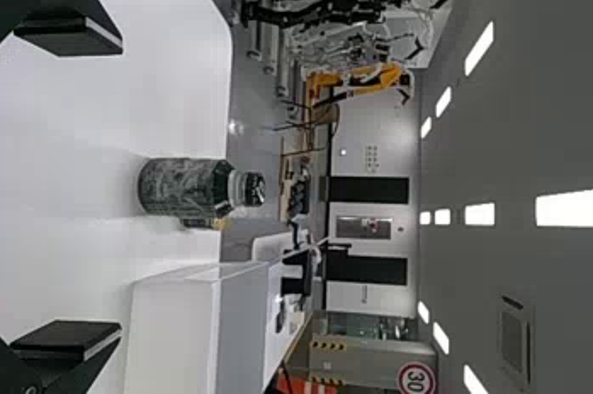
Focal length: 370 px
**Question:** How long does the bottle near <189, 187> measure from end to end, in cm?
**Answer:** 13.5 centimetres

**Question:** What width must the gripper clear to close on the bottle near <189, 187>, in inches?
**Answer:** 2.5 inches

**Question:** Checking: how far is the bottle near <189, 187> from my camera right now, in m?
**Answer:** 0.382 metres

